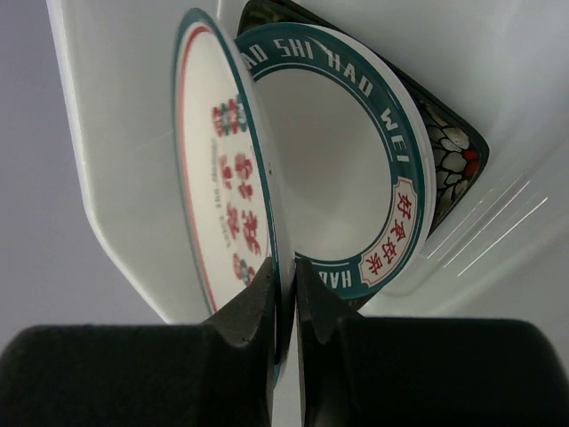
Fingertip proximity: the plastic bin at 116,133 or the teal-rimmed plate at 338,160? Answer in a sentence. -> Between the plastic bin at 116,133 and the teal-rimmed plate at 338,160, the end effector is closest to the teal-rimmed plate.
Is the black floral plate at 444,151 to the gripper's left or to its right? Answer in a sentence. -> For alignment with the black floral plate at 444,151, the direction of travel is right.
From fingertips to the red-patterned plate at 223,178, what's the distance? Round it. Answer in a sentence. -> Distance from the claw tips to the red-patterned plate at 223,178 is estimated at 8 cm.
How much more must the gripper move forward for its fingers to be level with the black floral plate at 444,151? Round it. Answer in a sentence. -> The axial distance from the jaws to the black floral plate at 444,151 is 8 cm.
